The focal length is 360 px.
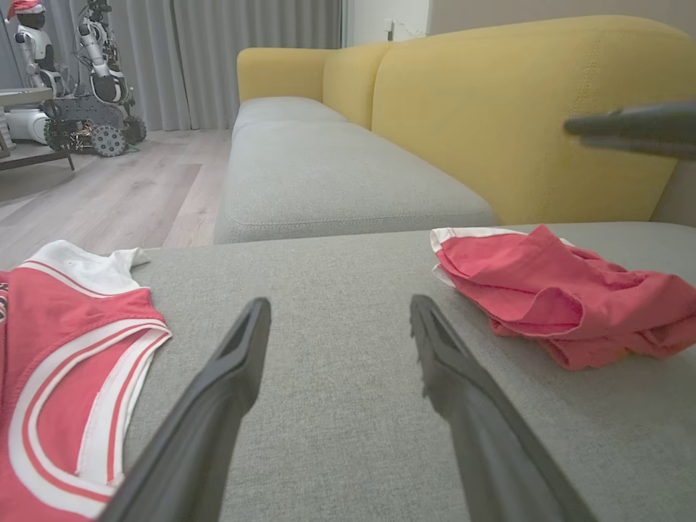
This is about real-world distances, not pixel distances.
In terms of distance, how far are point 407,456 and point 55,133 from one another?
3230 mm

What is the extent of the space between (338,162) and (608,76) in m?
0.524

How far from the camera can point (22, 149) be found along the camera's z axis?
2.566 m

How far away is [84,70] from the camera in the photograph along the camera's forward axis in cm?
241.2

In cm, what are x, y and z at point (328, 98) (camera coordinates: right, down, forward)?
(-13.1, -110.1, 244.6)

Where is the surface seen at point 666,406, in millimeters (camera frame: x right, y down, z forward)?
(223, 102, 240)

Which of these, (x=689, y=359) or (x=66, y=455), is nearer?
(x=66, y=455)

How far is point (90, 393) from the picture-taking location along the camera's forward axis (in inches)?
8.87

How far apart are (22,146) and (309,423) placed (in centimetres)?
364.7

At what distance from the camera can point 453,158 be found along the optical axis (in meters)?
0.953

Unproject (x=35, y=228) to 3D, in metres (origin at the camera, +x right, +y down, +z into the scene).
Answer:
(-1.248, -0.131, 1.348)

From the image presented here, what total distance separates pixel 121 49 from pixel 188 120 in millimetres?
752

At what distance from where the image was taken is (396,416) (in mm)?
225

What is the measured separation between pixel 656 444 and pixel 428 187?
59.9 cm

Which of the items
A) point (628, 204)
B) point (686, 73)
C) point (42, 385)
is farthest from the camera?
point (628, 204)

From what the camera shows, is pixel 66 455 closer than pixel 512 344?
Yes

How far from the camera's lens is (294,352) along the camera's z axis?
268 mm

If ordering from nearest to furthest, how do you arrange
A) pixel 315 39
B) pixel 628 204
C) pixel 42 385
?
pixel 42 385 → pixel 628 204 → pixel 315 39

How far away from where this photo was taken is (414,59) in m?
1.184

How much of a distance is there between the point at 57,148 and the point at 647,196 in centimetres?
326.8

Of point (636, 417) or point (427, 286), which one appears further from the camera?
point (427, 286)

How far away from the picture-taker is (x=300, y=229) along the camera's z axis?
62.0 cm

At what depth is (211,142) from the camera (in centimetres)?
292.3
